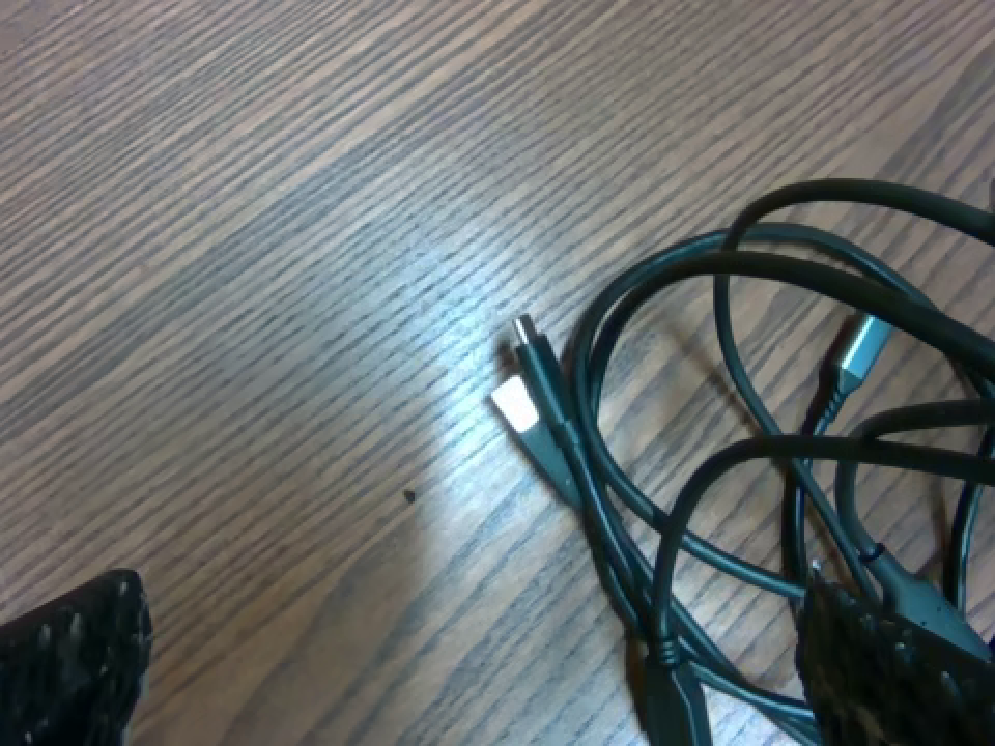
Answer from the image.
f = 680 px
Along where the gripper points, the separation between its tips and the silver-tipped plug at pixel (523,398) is 98 millimetres.
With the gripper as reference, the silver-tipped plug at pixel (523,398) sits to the right.
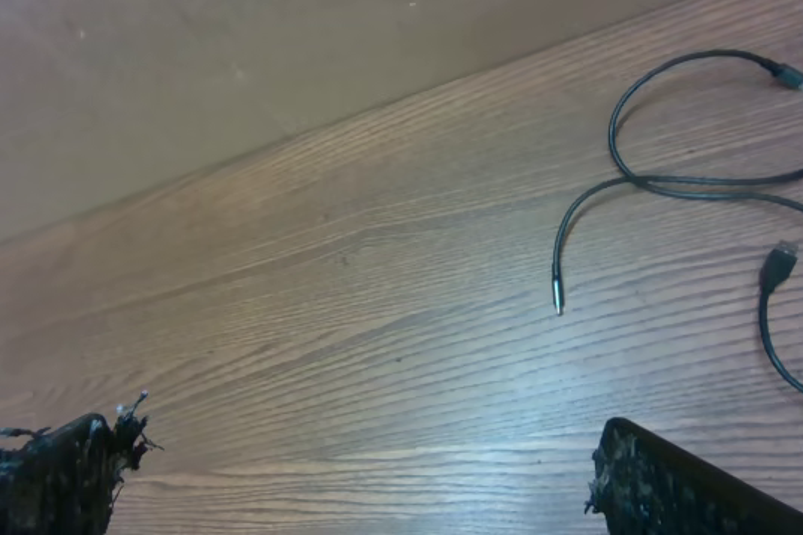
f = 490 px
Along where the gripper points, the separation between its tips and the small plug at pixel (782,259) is 262 millimetres.
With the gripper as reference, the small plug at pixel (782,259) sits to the right.
